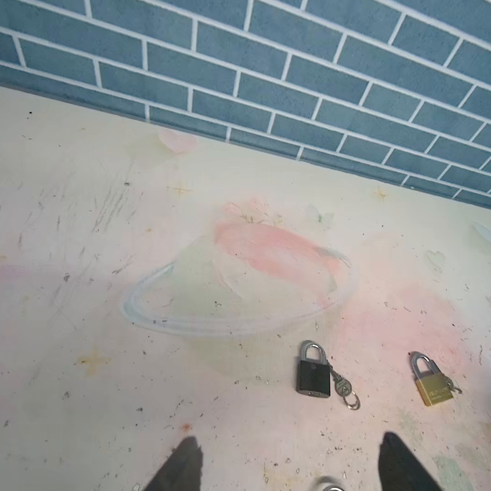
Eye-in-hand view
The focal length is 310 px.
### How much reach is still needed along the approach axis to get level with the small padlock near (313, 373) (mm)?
Looks like 171 millimeters.

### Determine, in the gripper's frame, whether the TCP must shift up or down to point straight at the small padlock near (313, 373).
You'd move down.

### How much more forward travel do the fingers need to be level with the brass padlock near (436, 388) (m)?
Looks like 0.190 meters.

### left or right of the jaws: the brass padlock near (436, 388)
Pretty sure it's right.

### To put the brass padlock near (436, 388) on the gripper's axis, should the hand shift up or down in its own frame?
Go down.

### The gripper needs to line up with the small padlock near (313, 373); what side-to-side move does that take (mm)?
It's 29 millimeters to the right.

